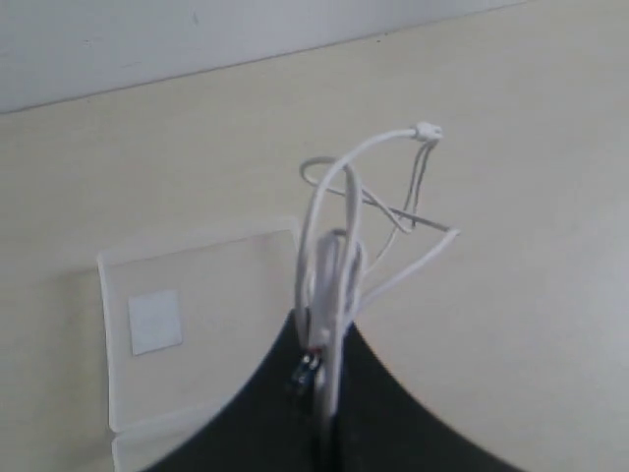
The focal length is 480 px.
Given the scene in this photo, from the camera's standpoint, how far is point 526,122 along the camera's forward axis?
1.247ft

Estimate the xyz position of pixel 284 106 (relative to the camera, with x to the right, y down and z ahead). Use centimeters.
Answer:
(-2.1, -8.0, 36.2)

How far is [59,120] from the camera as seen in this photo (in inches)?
13.03

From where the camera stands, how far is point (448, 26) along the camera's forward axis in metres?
0.439

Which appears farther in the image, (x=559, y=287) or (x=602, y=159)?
(x=602, y=159)

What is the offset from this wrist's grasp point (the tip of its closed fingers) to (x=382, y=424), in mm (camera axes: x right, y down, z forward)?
(8, -2, -51)

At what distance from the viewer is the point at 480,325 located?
0.281 meters

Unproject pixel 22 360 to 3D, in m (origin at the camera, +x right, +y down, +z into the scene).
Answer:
(-0.145, 0.073, 0.244)

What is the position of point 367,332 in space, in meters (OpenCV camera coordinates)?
(0.030, 0.066, 0.271)

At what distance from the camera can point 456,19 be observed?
0.446 meters

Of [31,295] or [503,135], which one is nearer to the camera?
[31,295]

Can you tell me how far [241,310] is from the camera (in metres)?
0.269

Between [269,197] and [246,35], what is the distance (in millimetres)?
128

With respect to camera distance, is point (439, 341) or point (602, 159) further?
point (602, 159)

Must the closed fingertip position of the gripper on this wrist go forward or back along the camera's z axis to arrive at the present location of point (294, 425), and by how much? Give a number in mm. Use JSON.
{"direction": "back", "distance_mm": 51}

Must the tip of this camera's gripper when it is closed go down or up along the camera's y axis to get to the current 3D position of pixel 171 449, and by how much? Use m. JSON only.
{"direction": "down", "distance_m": 0.078}

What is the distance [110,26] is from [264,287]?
0.190 meters

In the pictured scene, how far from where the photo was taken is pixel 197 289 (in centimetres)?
27.4

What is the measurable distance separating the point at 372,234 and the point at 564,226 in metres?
0.132

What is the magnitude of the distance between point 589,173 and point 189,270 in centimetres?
29.1

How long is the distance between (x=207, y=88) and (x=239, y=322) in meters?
0.185

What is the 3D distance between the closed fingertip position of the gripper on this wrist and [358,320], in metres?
0.159

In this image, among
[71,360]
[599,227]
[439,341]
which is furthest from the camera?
[599,227]

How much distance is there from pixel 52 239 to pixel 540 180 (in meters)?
0.322

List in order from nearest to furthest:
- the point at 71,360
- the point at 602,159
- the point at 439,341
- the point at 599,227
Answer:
1. the point at 71,360
2. the point at 439,341
3. the point at 599,227
4. the point at 602,159

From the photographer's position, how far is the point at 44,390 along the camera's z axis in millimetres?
237

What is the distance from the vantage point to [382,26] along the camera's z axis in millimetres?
410
